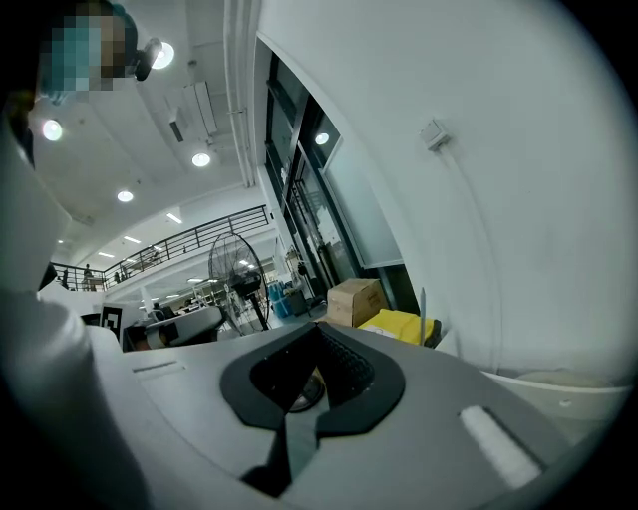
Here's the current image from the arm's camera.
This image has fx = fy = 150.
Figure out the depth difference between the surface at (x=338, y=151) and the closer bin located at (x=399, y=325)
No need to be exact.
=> 2 feet
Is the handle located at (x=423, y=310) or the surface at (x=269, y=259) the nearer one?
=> the handle located at (x=423, y=310)
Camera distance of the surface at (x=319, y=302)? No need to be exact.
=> 11 feet
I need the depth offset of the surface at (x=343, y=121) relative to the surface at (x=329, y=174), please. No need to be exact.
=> -3 feet
